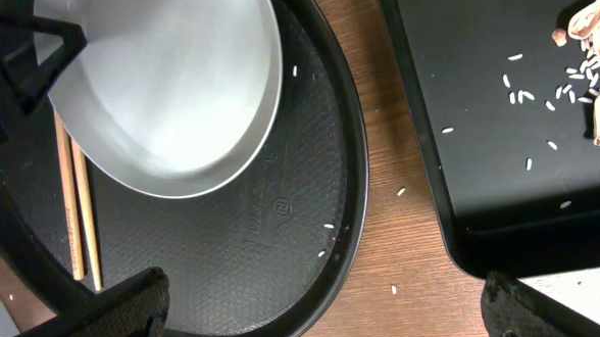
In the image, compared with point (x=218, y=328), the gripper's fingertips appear higher.
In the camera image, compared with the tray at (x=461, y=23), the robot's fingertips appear lower.
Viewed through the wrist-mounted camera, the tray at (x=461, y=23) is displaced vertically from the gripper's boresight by 6.6 cm up.
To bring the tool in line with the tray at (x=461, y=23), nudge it right.
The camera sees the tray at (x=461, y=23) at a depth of 18.5 cm.
